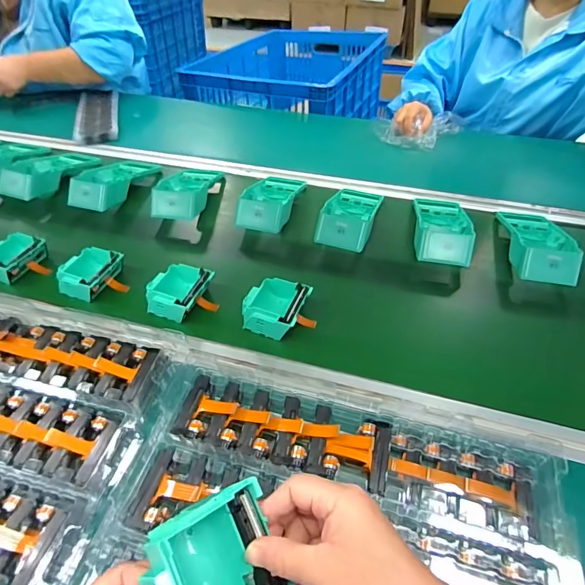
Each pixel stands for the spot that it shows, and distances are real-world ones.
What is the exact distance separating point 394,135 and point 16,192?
798mm

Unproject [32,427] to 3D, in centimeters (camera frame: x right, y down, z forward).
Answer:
(-25.6, 13.3, 39.4)

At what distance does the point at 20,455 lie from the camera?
1.254ft

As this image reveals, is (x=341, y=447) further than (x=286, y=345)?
No

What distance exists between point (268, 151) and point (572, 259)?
0.85 m

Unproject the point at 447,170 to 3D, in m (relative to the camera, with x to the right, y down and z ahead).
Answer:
(0.424, -0.335, 1.094)

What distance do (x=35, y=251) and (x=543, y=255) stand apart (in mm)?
755

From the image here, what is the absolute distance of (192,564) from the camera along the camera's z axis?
26.5cm

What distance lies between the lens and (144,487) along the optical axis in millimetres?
356

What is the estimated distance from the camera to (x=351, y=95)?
1265 millimetres

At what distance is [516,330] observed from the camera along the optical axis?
0.58 m

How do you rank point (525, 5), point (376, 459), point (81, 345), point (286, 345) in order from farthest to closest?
point (525, 5) → point (286, 345) → point (81, 345) → point (376, 459)

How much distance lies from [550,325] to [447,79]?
81.6 cm

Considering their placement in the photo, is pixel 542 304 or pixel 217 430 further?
pixel 542 304

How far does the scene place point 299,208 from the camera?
2.491ft

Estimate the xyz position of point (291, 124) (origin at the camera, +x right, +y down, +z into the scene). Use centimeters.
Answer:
(-0.4, -47.8, 113.5)

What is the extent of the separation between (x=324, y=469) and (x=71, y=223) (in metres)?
0.63

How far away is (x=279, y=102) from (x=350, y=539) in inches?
43.56

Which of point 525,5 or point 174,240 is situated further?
point 525,5

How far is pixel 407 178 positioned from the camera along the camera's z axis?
3.656ft

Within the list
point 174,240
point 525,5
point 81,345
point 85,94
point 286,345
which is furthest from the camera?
point 85,94

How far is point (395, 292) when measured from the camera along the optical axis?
622mm

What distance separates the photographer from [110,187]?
0.71 metres
